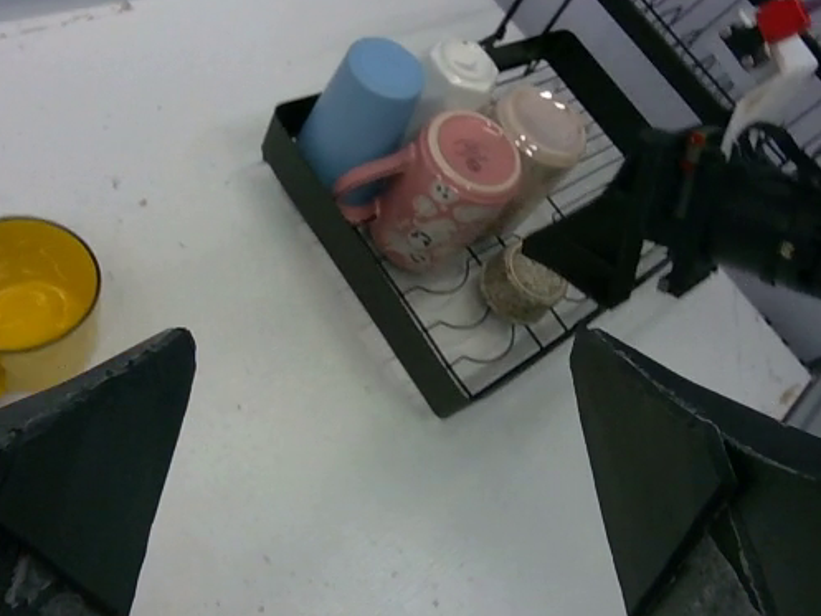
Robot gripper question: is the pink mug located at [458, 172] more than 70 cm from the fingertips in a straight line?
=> No.
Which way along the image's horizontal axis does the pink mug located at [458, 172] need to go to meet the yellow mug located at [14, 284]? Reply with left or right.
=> Left.
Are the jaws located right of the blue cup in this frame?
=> Yes.
